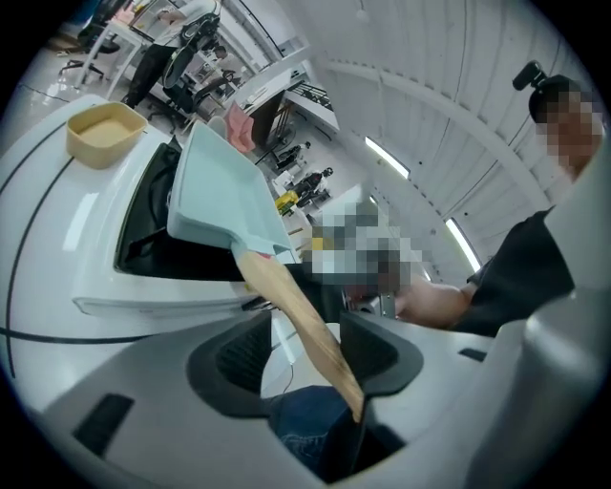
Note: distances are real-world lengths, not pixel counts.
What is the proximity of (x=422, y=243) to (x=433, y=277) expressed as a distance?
1.28 meters

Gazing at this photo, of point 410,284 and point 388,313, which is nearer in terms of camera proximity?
point 388,313

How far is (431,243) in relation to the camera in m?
3.18

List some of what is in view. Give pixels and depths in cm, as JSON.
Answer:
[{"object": "handle", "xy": [296, 310], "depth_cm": 10.0}]

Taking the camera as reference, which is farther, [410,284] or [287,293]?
[410,284]

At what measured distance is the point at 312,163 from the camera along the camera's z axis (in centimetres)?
456.8

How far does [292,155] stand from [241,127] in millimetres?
2736

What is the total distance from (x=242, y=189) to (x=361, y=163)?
5107 millimetres

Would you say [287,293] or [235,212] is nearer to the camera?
[287,293]

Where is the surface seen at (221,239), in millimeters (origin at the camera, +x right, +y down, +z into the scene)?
(-78, -5, 123)

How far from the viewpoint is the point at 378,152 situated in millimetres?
2349

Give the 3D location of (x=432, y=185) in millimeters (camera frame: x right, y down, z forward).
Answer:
(2329, -1075, 2036)

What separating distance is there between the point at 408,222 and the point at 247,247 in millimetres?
4984

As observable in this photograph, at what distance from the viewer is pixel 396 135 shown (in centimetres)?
206.2

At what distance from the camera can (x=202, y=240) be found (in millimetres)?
112

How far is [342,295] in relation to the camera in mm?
199

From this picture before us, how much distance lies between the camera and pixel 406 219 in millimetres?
3901

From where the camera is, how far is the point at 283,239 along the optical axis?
22.0 centimetres
